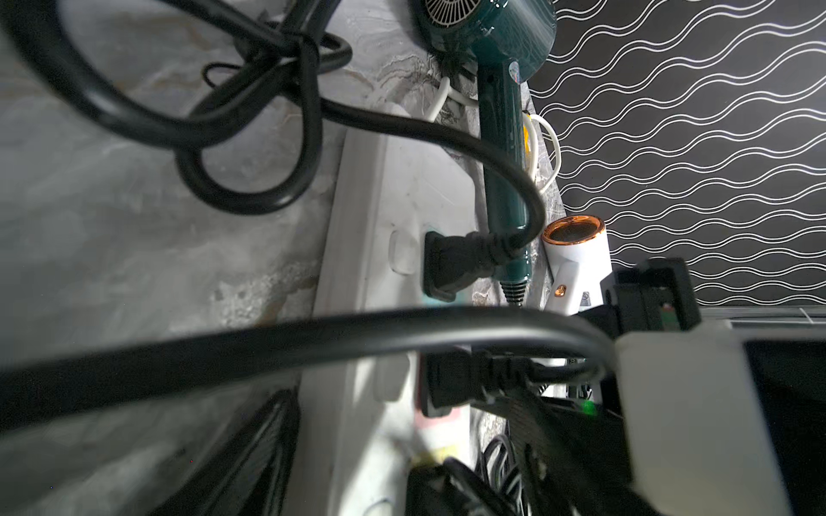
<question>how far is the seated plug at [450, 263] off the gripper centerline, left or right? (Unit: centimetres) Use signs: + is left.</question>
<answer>-1.8</answer>
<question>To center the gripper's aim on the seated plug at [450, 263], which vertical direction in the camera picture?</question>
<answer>up</answer>
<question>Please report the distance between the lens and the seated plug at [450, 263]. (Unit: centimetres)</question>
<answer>11.9</answer>
